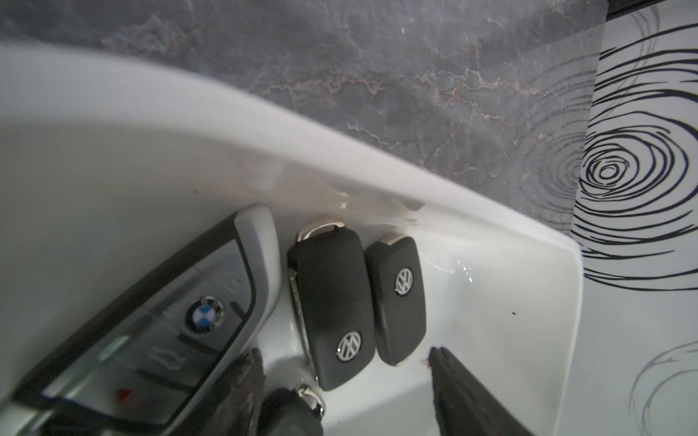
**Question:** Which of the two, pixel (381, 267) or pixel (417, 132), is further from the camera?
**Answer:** pixel (417, 132)

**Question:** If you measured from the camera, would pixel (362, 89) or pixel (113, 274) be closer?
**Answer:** pixel (113, 274)

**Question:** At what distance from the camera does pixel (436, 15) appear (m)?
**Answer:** 0.137 meters

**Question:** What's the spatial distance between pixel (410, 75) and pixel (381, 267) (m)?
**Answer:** 0.098 meters

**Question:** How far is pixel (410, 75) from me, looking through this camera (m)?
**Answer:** 0.132 meters

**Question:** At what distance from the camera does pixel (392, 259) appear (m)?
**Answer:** 0.114 meters

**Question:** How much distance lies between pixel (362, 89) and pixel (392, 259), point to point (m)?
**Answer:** 0.077 meters

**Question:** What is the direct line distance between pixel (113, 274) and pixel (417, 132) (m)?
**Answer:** 0.144 meters

